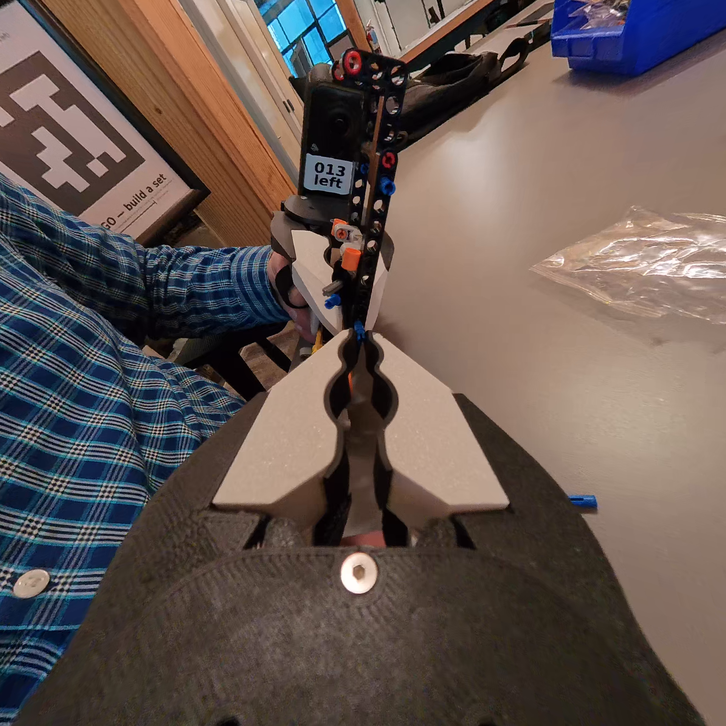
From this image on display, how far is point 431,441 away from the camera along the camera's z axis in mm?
78

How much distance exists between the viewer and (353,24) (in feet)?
12.083

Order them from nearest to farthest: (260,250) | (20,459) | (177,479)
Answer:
(177,479), (20,459), (260,250)

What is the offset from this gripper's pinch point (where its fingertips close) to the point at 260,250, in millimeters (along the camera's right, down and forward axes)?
(-109, -105, 170)

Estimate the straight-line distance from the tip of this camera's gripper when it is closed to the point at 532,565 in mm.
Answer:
115

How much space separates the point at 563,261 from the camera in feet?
0.739

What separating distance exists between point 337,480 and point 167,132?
772mm

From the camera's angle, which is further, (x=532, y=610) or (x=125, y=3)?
(x=125, y=3)

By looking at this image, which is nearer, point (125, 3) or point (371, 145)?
point (371, 145)

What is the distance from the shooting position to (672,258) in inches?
7.28

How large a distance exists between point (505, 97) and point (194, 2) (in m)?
4.409

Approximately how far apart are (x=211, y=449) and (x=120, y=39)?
2.515ft

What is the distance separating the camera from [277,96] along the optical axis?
4.316 metres

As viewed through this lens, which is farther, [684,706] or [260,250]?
[260,250]

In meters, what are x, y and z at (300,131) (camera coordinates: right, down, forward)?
(-0.932, -3.453, 4.534)

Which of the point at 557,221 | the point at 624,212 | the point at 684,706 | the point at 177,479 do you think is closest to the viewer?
the point at 684,706

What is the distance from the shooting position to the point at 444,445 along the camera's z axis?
0.077 m

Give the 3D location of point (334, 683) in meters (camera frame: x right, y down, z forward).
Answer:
(-0.004, 0.041, 0.039)

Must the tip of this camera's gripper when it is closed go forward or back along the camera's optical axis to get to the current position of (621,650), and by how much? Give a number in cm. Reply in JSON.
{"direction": "back", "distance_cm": 10.8}

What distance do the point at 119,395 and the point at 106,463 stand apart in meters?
0.050

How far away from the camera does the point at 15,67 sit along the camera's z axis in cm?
40.7

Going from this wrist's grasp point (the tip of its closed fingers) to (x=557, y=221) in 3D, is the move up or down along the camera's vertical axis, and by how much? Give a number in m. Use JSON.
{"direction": "up", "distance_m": 0.108}

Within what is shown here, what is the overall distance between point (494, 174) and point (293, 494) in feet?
1.490

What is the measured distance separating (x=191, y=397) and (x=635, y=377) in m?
0.323

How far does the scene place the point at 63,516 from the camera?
0.148 metres

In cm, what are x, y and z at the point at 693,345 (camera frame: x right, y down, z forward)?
(16.3, -0.9, 15.0)

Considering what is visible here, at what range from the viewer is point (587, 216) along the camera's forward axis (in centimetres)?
24.8
